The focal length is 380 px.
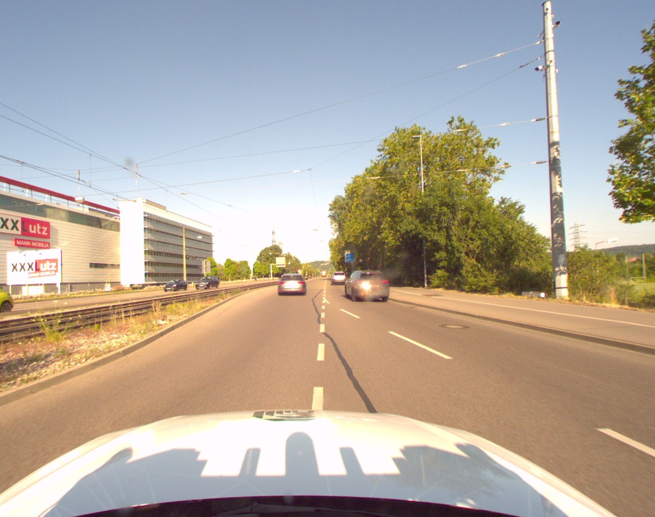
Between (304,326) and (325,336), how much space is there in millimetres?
1647

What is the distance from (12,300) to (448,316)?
20034 mm

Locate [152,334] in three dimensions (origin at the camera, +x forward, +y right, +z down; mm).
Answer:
(7928, -3945, 1695)

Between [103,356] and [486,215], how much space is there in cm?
2630

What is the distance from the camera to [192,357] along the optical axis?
641 centimetres

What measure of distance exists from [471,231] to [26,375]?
87.8 feet

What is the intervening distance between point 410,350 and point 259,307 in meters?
9.79

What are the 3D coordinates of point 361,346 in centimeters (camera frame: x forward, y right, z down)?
(771, 64, 177)

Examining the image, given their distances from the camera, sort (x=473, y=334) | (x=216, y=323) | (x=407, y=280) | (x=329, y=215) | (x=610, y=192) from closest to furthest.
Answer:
(x=473, y=334) < (x=216, y=323) < (x=610, y=192) < (x=407, y=280) < (x=329, y=215)

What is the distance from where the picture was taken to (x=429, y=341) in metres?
8.32

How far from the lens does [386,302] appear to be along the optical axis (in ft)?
63.7

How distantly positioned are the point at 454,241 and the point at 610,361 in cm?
2142

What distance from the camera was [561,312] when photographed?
12672 millimetres

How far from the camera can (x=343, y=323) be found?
1107cm

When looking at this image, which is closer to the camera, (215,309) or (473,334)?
(473,334)

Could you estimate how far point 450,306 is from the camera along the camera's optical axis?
15525mm

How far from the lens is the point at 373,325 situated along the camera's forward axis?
1079 cm

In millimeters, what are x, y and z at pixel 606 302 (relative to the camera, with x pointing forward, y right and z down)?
(15524, 10286, 1663)

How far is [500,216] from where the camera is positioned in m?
29.7

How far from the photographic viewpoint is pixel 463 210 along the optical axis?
2928 cm

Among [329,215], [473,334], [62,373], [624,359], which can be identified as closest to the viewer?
[62,373]

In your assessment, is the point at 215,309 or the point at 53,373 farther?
the point at 215,309

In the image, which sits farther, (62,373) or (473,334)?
(473,334)
